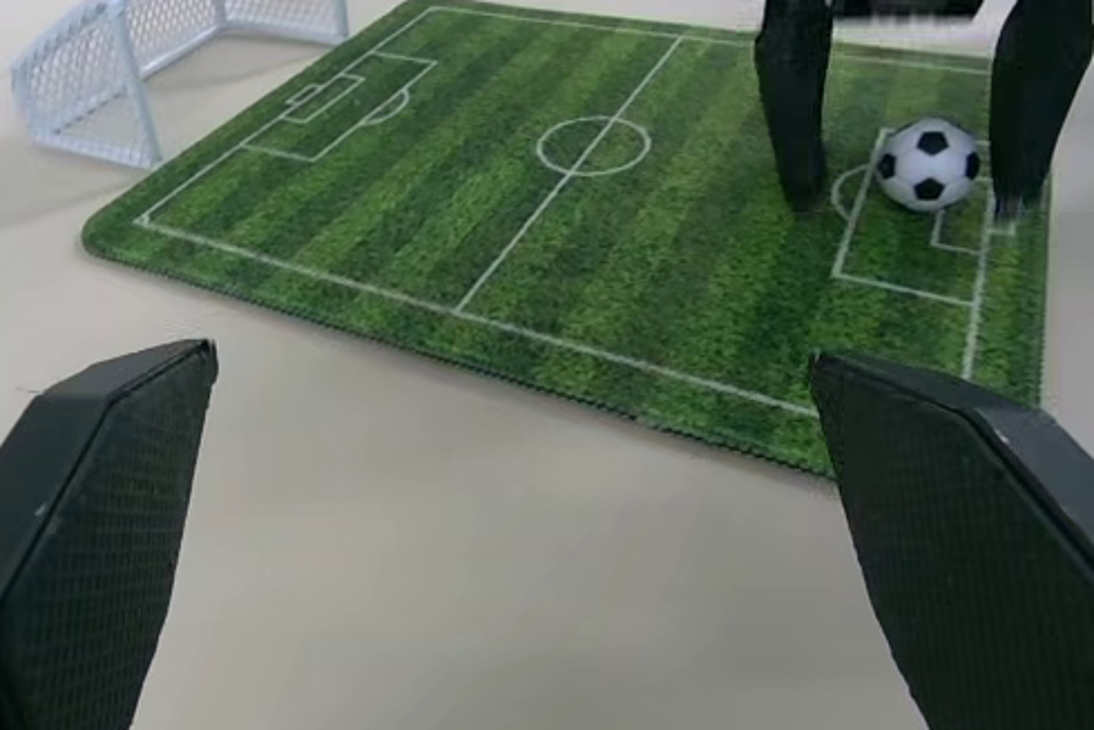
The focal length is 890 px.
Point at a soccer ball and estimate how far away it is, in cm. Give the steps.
Pixel: (929, 164)
Edges: (884, 143), (972, 187)
Span in the image = √((972 − 884)² + (187 − 143)²) = 98 px
Actual span ≈ 2.3 cm
Depth = focal length × actual span ÷ span in the image = 890 × 2.3 ÷ 98 = 20.9 cm
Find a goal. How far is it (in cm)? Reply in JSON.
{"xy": [61, 79], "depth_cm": 29.5}
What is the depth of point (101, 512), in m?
0.070
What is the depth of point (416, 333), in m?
0.204
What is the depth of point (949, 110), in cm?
25.9
